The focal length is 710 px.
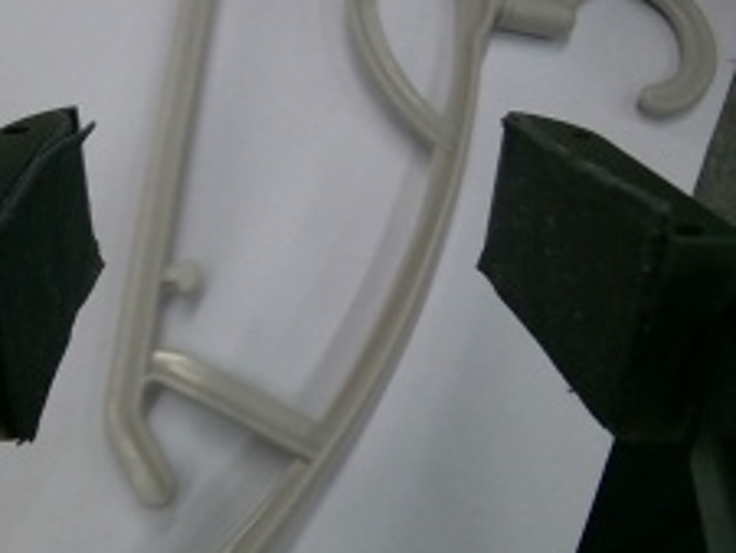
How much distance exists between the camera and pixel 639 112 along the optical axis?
0.260 meters

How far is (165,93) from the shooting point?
0.219m

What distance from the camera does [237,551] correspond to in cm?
18.3

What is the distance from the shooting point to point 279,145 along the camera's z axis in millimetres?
224

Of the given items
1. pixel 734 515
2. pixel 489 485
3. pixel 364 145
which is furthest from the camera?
pixel 364 145

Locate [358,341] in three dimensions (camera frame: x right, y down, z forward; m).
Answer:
(-0.004, 0.019, 0.211)

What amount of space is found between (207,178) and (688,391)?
0.157 metres

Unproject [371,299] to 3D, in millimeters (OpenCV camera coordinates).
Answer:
(0, 7, 216)

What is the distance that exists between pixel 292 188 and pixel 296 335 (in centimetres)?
4.7

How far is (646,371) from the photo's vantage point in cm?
9.0

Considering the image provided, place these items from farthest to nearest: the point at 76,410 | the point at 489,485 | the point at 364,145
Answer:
the point at 364,145, the point at 489,485, the point at 76,410

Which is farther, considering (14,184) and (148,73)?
(148,73)

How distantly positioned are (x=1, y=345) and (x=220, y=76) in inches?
6.58

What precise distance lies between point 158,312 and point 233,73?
0.084 m

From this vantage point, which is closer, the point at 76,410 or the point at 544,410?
the point at 76,410

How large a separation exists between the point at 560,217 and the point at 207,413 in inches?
4.93

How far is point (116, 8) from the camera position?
0.224 m

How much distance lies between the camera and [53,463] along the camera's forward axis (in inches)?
7.09

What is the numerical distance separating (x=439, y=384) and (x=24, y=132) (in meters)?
0.145

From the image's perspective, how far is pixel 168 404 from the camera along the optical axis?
193mm

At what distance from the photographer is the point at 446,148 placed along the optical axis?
0.235 m

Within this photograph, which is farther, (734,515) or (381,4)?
(381,4)

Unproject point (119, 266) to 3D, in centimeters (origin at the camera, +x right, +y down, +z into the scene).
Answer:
(-7.2, -0.3, 19.9)
